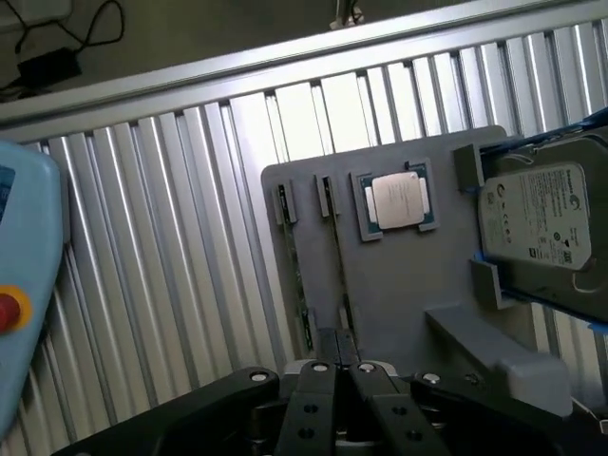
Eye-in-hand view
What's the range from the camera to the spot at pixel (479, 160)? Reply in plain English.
The depth of the spot at pixel (479, 160) is 0.27 metres.

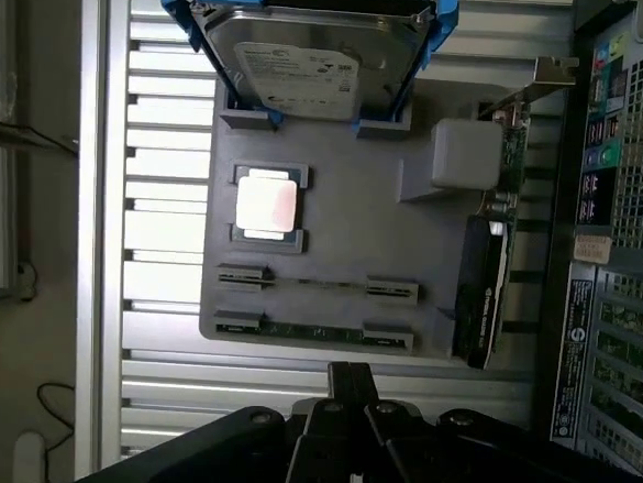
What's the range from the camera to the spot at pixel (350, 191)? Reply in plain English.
The depth of the spot at pixel (350, 191) is 0.32 metres.

